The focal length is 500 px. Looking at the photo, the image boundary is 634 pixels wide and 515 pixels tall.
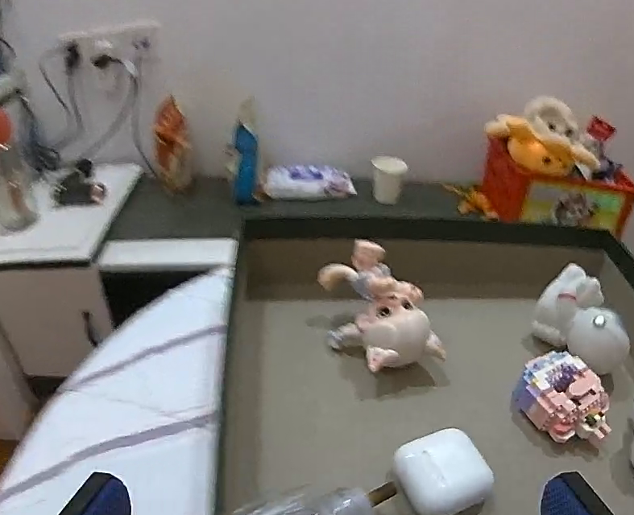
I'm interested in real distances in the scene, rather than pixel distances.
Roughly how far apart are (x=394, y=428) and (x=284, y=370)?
0.074 m

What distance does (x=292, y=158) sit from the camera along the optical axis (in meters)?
1.193

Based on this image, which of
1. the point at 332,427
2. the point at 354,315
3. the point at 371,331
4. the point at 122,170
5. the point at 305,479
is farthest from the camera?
the point at 122,170

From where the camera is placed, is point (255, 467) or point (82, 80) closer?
point (255, 467)

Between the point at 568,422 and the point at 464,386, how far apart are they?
68 mm

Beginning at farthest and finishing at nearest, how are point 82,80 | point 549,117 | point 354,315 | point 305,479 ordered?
point 82,80 → point 549,117 → point 354,315 → point 305,479

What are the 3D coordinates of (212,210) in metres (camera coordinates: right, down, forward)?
(-0.226, -0.106, 1.064)

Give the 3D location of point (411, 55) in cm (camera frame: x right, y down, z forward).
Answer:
(20.8, -46.7, 105.4)

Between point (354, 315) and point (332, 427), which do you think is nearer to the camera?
point (332, 427)

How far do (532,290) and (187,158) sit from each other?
35.80 inches

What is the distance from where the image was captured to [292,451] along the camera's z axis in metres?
0.242

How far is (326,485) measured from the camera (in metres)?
0.226

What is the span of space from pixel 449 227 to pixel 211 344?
0.588 feet

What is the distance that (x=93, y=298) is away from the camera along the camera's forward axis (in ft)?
3.051

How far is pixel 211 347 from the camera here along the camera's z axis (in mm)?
306

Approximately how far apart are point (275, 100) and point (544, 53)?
0.648 metres

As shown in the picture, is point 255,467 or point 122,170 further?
point 122,170

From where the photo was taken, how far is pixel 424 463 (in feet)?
0.708

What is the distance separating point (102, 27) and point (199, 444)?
1.069 metres

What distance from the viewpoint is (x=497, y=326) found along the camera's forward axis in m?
0.327

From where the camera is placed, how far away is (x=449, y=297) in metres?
0.350

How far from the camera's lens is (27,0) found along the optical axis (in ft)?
3.015

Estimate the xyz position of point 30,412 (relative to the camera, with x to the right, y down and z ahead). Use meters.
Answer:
(-0.740, 0.368, 1.073)
